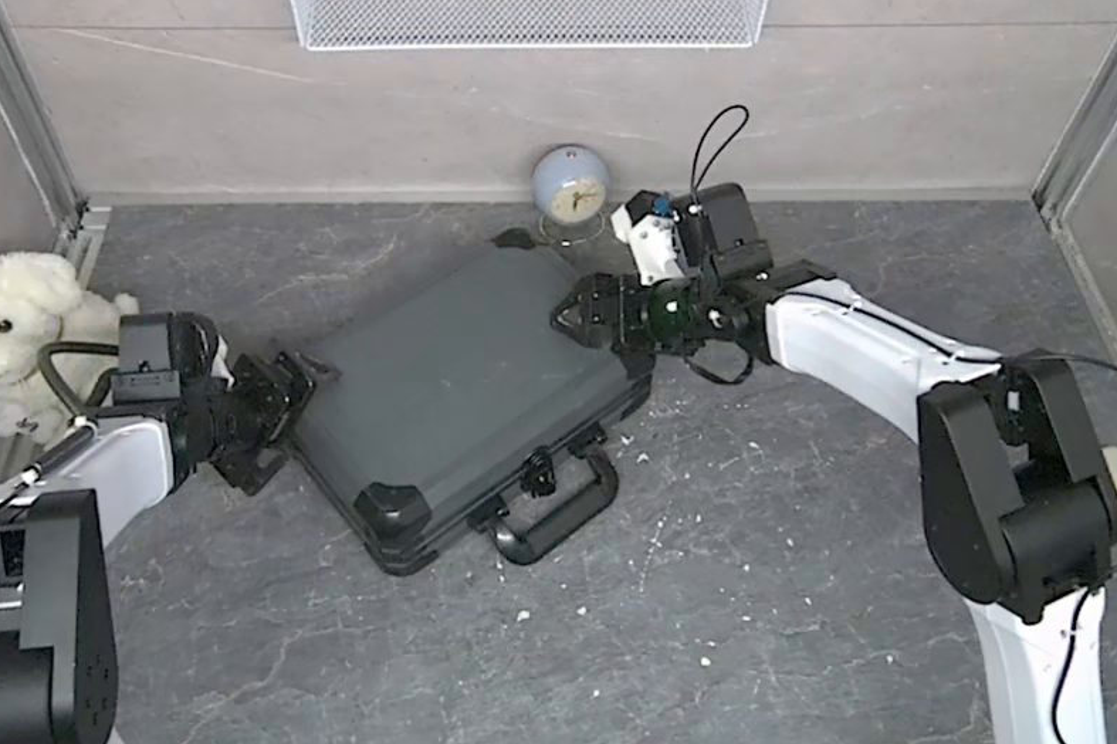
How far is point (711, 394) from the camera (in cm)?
105.7
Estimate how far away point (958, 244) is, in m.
1.198
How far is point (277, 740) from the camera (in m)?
0.847
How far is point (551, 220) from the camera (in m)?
1.184
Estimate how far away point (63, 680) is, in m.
0.474
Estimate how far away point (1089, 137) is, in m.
1.181
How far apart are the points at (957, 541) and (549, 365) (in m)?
0.439
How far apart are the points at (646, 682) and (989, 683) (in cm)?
30.3
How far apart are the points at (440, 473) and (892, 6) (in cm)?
66.6
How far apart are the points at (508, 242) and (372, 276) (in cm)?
19.0
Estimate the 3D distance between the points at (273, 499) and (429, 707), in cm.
25.0
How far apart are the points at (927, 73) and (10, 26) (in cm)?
99.0
